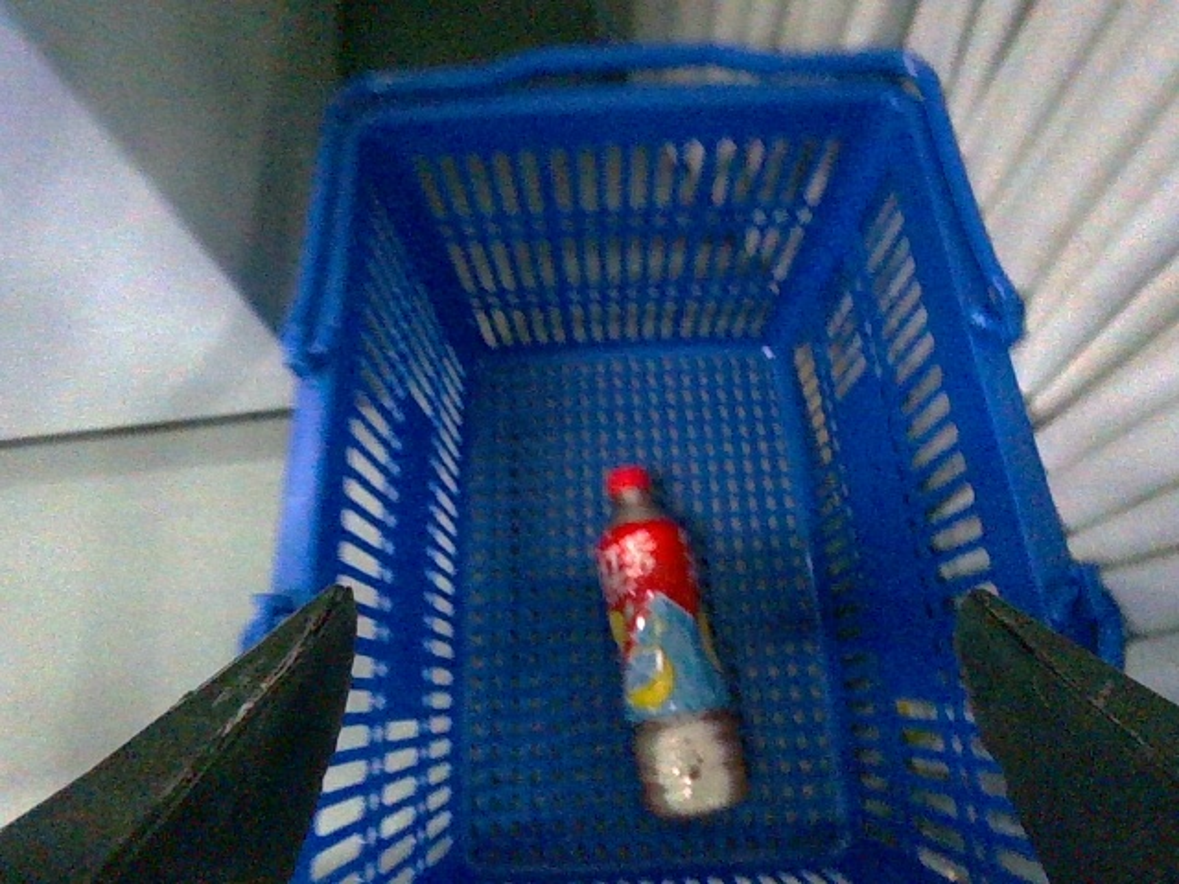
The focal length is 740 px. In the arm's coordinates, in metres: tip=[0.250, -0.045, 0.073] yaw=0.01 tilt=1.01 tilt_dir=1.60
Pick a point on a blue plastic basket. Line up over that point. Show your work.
Blue plastic basket: pixel (885, 424)
Where the gripper would land: (617, 788)
Error right in the image ≈ 0.152 m
Error up in the image ≈ 0.182 m
Image right, in the arm's axes = (cos(yaw), sin(yaw)) = (cos(0.01), sin(0.01)) = (1.000, 0.010)
Image up, in the arm's axes = (-sin(yaw), cos(yaw)) = (-0.010, 1.000)
Move = error right · image right + error up · image up = 0.152 · (1.000, 0.010) + 0.182 · (-0.010, 1.000) = (0.150, 0.184) m
Target = tip + move = (0.250, -0.045) + (0.150, 0.184) = (0.400, 0.139) m
Length of the move = √(0.150² + 0.184²) = 0.237 m
Lined up before moving (within 0.02 m)? 0.237 ≥ 0.02, so no
